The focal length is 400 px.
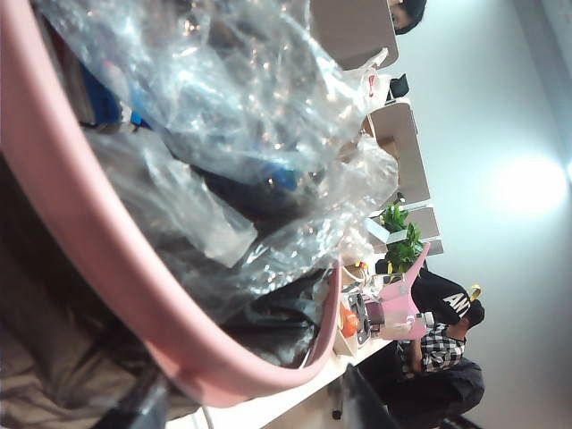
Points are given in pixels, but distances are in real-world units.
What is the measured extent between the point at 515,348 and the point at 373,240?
149.85 inches

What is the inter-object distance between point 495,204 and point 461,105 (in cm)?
120.9

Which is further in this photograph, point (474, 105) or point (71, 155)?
point (474, 105)

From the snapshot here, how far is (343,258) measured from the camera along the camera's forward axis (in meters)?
0.22

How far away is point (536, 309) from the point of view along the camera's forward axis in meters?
4.33

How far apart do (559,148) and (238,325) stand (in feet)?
17.15

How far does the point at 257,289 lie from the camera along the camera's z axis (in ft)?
0.47

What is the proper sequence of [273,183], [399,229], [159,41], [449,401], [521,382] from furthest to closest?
1. [521,382]
2. [449,401]
3. [399,229]
4. [273,183]
5. [159,41]

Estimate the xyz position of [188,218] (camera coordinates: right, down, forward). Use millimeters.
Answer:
(-33, 1, 127)

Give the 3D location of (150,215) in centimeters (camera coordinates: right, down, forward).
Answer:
(-4.4, 0.0, 12.4)

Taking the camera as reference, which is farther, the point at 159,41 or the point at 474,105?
the point at 474,105

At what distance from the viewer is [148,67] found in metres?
0.12

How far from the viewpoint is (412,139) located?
1.38 m

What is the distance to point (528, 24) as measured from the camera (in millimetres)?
4669

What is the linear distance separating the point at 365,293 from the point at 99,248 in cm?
116.0

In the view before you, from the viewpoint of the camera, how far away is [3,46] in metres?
0.08

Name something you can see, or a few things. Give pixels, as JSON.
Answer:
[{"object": "ring lid", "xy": [107, 269]}]

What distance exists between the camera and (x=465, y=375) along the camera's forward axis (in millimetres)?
2952
